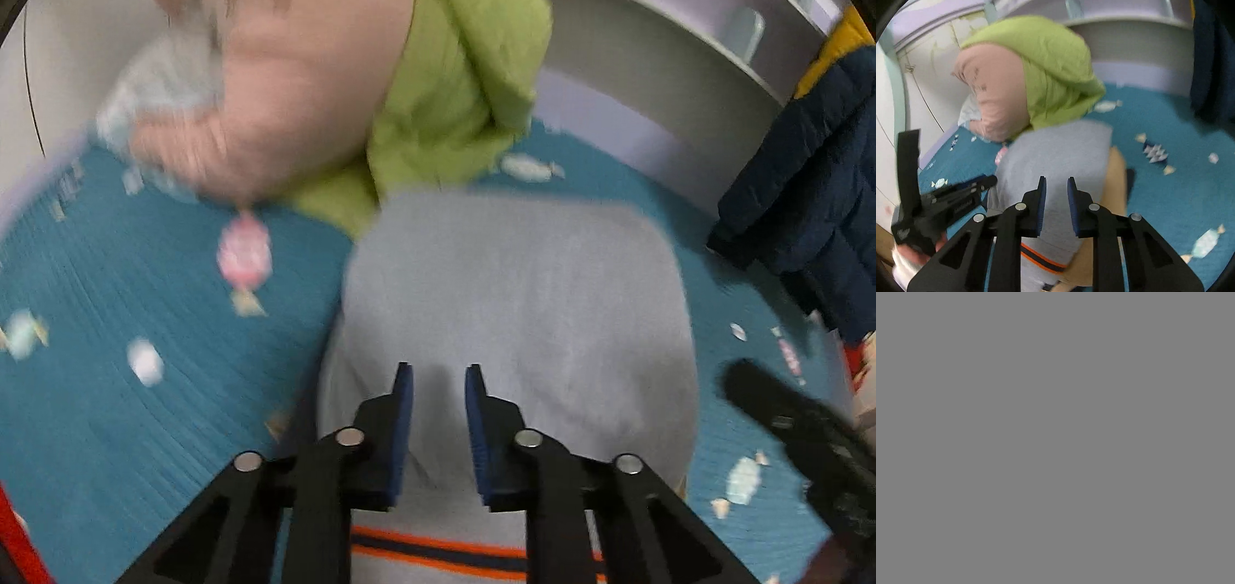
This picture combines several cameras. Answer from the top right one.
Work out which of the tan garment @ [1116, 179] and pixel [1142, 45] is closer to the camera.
tan garment @ [1116, 179]
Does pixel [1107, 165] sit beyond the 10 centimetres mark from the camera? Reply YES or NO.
YES
